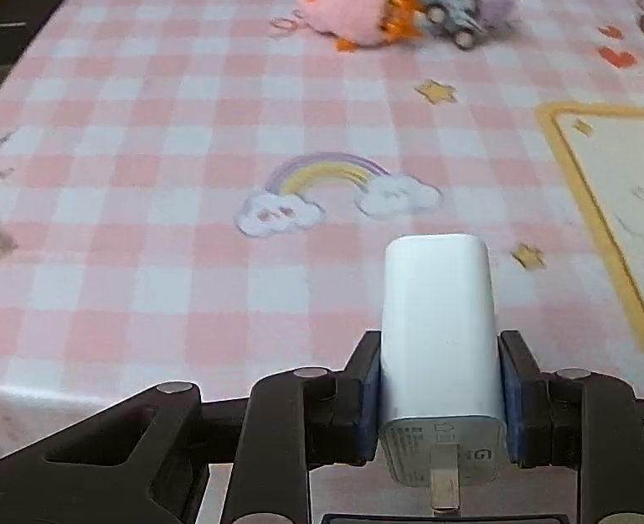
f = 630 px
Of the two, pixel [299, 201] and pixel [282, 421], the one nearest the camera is pixel [282, 421].
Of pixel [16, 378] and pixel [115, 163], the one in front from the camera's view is pixel [16, 378].
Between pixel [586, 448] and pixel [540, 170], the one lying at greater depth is pixel [540, 170].
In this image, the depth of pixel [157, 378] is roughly 25 cm.
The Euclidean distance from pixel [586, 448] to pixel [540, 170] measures 29 cm.
